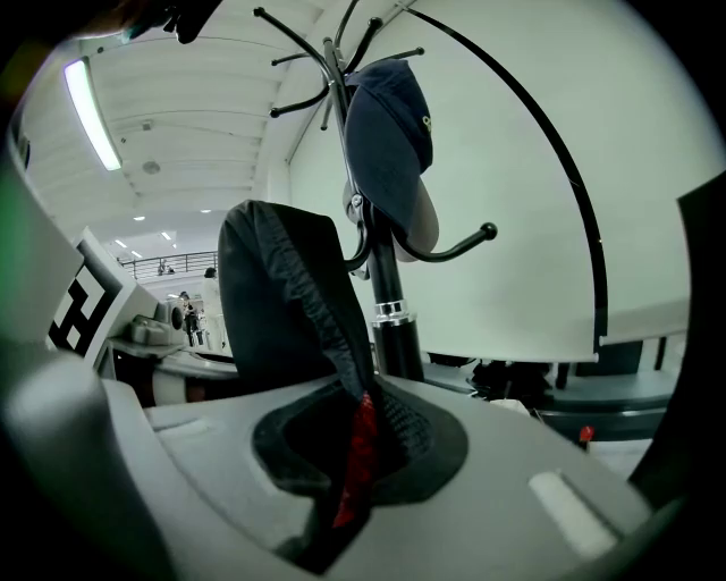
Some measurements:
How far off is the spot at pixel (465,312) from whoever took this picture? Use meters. 0.455 m
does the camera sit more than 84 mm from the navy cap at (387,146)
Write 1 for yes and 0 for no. 1
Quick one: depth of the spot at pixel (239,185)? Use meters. 1.984 m
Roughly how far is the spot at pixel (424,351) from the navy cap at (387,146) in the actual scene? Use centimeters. 60.8 cm
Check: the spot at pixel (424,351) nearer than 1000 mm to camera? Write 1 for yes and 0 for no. 1
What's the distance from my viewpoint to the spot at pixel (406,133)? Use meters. 0.117 m
